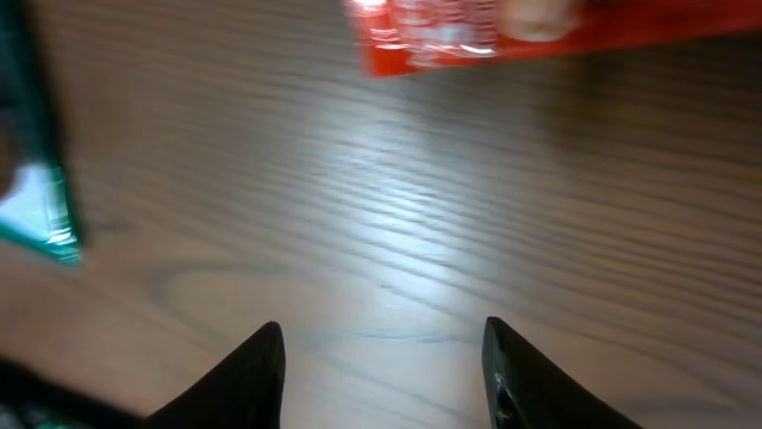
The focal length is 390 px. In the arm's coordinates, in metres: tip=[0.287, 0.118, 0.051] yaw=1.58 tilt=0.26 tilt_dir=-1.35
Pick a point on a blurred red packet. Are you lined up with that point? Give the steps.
Blurred red packet: at (476, 29)
Where the gripper would land: (420, 227)
Gap right in the image ~ 0.014 m
Gap up in the image ~ 0.071 m
Image right, in the arm's axes = (cos(yaw), sin(yaw)) = (cos(1.58), sin(1.58)) = (-0.009, 1.000)
Image up, in the arm's axes = (-sin(yaw), cos(yaw)) = (-1.000, -0.009)
Move = gap right * image right + gap up * image up = 0.014 * (-0.009, 1.000) + 0.071 * (-1.000, -0.009) = (-0.071, 0.013) m
Target = tip + move = (0.287, 0.118) + (-0.071, 0.013) = (0.216, 0.131) m
Distance to move = sqrt((-0.071)**2 + 0.013**2) = 0.072 m
Lined up (within 0.02 m)? 0.072 >= 0.02, so no
